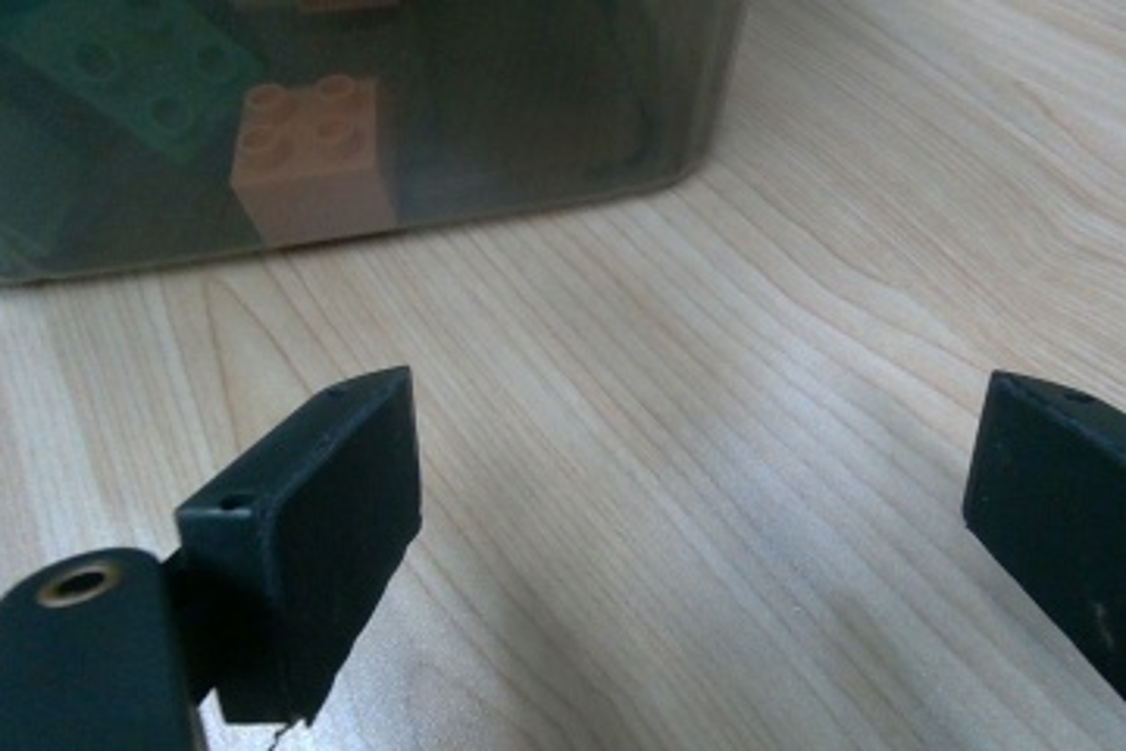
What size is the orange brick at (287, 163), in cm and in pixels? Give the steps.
Actual size ≈ 3.2 cm
Edges: (233, 171), (385, 150)
Apparent size = sqrt((385 - 233)^2 + (171 - 150)^2) = 153 px
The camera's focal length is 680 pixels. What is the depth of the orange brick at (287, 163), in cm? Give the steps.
Depth = focal length * actual size / apparent size = 680 * 3.2 / 153 = 14.2 cm
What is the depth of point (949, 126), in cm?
19.5
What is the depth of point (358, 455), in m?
0.075
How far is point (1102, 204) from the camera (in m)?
0.177
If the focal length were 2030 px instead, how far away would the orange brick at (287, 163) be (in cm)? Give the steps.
Depth = focal length * actual size / apparent size = 2030 * 3.2 / 153 = 42.5 cm
